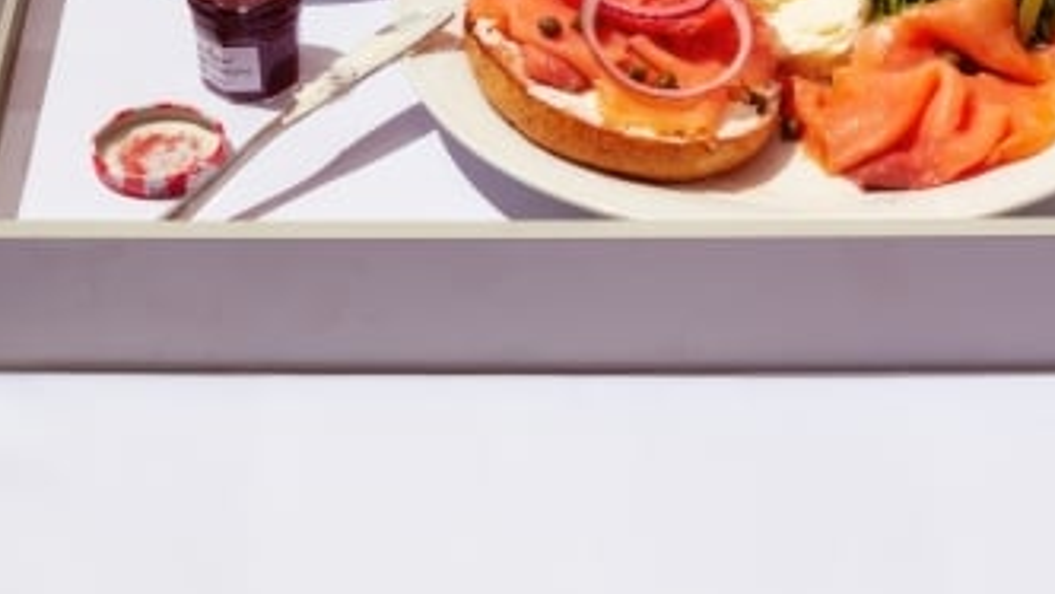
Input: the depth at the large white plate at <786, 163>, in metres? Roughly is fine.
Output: 1.3
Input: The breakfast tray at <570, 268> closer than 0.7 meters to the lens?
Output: No
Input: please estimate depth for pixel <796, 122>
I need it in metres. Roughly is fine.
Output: 1.3
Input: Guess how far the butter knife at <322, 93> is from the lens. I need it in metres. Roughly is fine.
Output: 1.3
